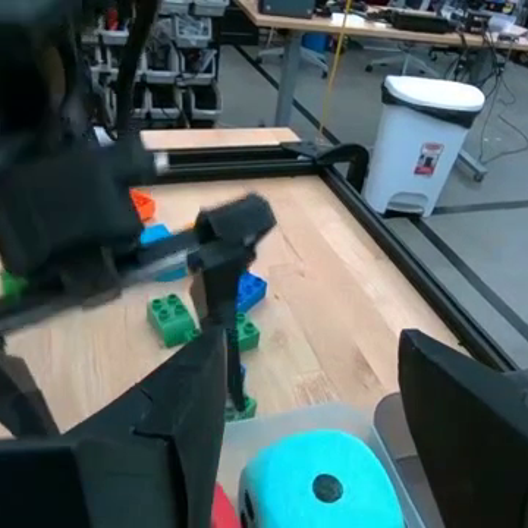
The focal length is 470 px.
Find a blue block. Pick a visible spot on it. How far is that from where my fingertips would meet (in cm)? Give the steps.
Where the fingertips would meet: at (317, 347), depth: about 10.9 cm
Blue block: at (314, 481), depth: about 26.3 cm
Forward = object depth - fingertip depth = 26.3 - 10.9 = 15.4 cm
Right of the fingertips: about 1.3 cm
Down from the fingertips: about 10.1 cm
Straight-line distance = sqrt(forward^2 + right^2 + down^2) = sqrt(15.4^2 + 1.3^2 + 10.1^2) = 18.5 cm
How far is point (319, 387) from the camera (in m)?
0.426
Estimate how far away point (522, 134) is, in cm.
353.8
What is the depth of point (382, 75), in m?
4.242
